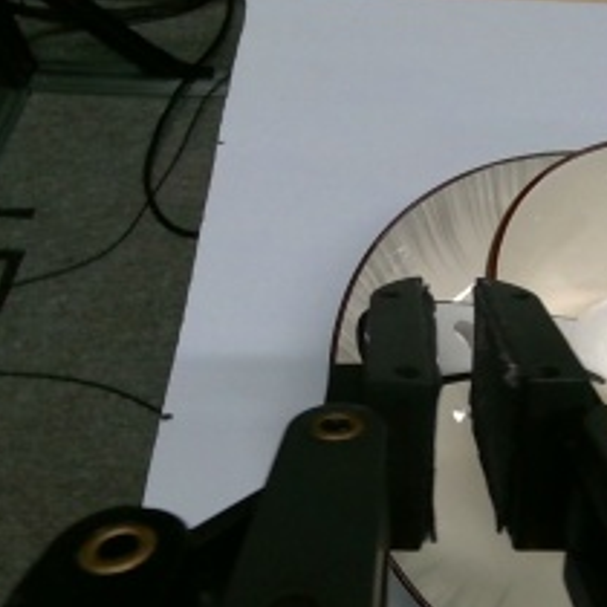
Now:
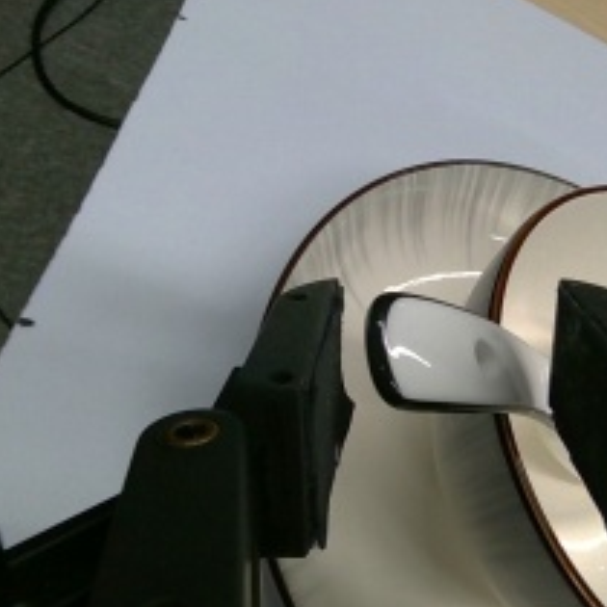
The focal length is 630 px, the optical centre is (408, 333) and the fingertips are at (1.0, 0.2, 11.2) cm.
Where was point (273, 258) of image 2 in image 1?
[333, 306]
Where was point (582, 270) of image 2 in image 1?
[579, 239]
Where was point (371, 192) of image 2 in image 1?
[396, 226]
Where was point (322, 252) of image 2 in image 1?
[366, 287]
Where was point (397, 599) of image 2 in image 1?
[516, 567]
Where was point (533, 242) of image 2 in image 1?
[514, 229]
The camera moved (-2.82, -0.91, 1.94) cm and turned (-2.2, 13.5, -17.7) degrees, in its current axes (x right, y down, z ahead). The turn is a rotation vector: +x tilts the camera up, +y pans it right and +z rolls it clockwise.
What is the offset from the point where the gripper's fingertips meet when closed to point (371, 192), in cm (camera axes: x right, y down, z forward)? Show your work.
In image 1: (396, 226)
Lens distortion: small
With the camera's turn undone = (396, 226) rotated by (2.2, -13.5, 17.7) degrees = (285, 176)
Disparity in x = 285 − 371 = -86 px
Pixels from centre = 285 − 408 = -123 px
Depth = (focal length × move right − pixels from centre × move ahead) ÷ disparity = (630 × (-2.82) − (-123) × 1.94) ÷ (-86) = (-1776.6 − (-238.62)) ÷ (-86) = -1537.98 ÷ (-86) = 17.9 cm
Right of the camera = (x − centre x) × depth ÷ focal length = (371 − 408) × 17.9 ÷ 630 = -1.1 cm
Down from the camera = (y − centre y) × depth ÷ focal length = (192 − 333) × 17.9 ÷ 630 = -4.0 cm
Offset = (right, down, depth) − fingertips = (-1.1, -4.0, 17.9) − (1.0, 0.2, 11.2) = (-2.1, -4.2, 6.7) cm
Between the fingers? no
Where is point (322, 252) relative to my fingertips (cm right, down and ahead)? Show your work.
In image 1: (366, 287)
Lens distortion: small
With the camera's turn undone = (366, 287) rotated by (2.2, -13.5, 17.7) degrees = (235, 226)
Disparity in x = 235 − 322 = -87 px
Pixels from centre = 235 − 408 = -173 px
Depth = (focal length × move right − pixels from centre × move ahead) ÷ disparity = (630 × (-2.82) − (-173) × 1.94) ÷ (-87) = (-1776.6 − (-335.62)) ÷ (-87) = -1440.98 ÷ (-87) = 16.6 cm
Right of the camera = (x − centre x) × depth ÷ focal length = (322 − 408) × 16.6 ÷ 630 = -2.3 cm
Down from the camera = (y − centre y) × depth ÷ focal length = (252 − 333) × 16.6 ÷ 630 = -2.1 cm
Offset = (right, down, depth) − fingertips = (-2.3, -2.1, 16.6) − (1.0, 0.2, 11.2) = (-3.3, -2.3, 5.4) cm
Between the fingers? no
